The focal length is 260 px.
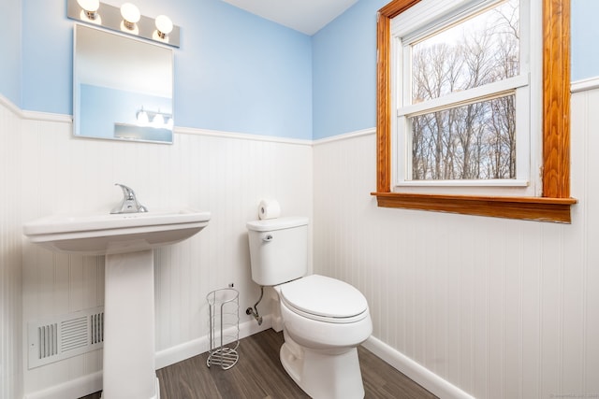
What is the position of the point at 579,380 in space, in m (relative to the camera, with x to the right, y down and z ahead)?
(0.97, 0.63, 0.89)

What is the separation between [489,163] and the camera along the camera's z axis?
115cm

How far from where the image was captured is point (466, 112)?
123 cm

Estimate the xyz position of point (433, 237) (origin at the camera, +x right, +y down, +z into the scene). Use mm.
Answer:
(676, 193, 1296)

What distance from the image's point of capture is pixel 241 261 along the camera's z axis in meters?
1.73

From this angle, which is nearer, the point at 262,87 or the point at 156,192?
the point at 156,192

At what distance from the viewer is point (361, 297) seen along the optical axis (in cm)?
125

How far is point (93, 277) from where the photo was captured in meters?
1.28

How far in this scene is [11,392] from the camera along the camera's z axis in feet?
3.32

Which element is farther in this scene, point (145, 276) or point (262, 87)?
point (262, 87)

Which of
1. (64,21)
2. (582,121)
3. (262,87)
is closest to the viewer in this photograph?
(582,121)

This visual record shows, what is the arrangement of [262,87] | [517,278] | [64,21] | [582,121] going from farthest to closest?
[262,87]
[64,21]
[517,278]
[582,121]

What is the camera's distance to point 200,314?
158cm

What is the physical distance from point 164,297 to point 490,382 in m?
1.65

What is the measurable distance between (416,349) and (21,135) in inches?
84.5

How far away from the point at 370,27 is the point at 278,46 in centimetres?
66

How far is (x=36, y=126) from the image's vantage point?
3.81ft

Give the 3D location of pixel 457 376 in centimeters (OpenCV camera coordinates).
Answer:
(74, 83, 121)

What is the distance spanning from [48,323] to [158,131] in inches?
41.4

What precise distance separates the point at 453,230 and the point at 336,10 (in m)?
1.58

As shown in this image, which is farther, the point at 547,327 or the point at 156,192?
the point at 156,192

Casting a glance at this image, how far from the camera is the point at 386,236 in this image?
1510mm

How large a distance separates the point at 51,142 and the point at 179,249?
778 mm
